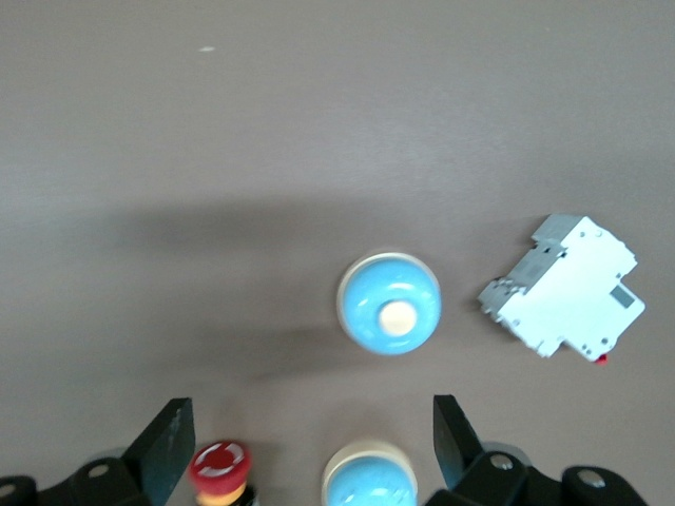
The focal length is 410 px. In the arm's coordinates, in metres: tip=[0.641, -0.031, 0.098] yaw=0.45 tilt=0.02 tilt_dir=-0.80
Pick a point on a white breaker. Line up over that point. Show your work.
White breaker: pixel (565, 295)
Where the gripper would land: (320, 324)
Error right in the image ≈ 0.141 m
Error up in the image ≈ 0.026 m
Image right, in the arm's axes = (cos(yaw), sin(yaw)) = (cos(0.45), sin(0.45)) = (0.900, 0.435)
Image up, in the arm's axes = (-sin(yaw), cos(yaw)) = (-0.435, 0.900)
Move = error right × image right + error up × image up = 0.141 × (0.900, 0.435) + 0.026 × (-0.435, 0.900) = (0.116, 0.085) m
New position = tip + move = (0.641, -0.031) + (0.116, 0.085) = (0.757, 0.054) m
Distance to move = √(0.116² + 0.085²) = 0.144 m
Lined up before the move (within 0.02 m)? 0.144 ≥ 0.02, so no
